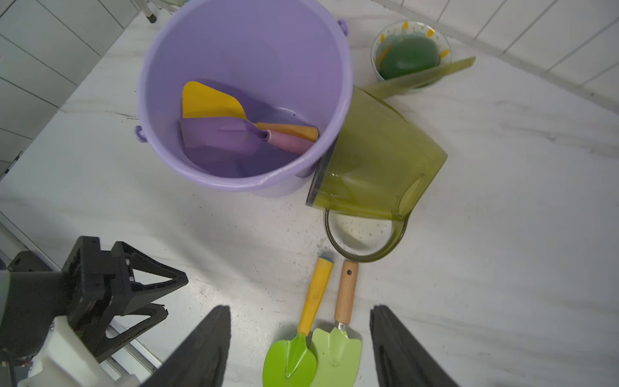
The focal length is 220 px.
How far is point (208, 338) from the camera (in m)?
0.074
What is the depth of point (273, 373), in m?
0.299
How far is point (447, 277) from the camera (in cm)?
32.8
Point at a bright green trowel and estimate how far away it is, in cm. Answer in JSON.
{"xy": [315, 295], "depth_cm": 31.0}
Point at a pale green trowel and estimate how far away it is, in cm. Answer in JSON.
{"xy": [345, 295], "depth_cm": 31.0}
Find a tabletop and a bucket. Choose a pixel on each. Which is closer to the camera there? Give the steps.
Tabletop: at (502, 234), depth ≈ 33.6 cm
Bucket: at (268, 44), depth ≈ 28.2 cm
Comparison: 28.2 < 33.6
Closer to the camera: bucket
